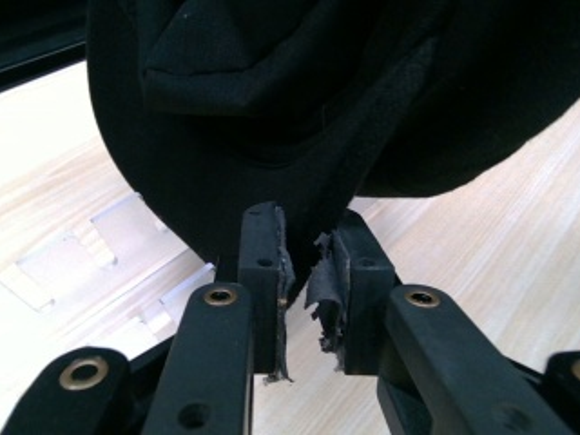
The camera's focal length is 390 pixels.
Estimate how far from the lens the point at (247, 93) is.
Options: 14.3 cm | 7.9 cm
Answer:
14.3 cm
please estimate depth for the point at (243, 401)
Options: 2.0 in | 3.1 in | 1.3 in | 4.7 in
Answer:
2.0 in
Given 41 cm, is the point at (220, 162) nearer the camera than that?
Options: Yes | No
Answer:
Yes
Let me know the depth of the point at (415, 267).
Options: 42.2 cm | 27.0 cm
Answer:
27.0 cm
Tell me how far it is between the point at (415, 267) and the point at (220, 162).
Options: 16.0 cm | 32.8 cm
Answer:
16.0 cm
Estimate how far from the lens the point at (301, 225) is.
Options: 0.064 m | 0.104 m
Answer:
0.104 m
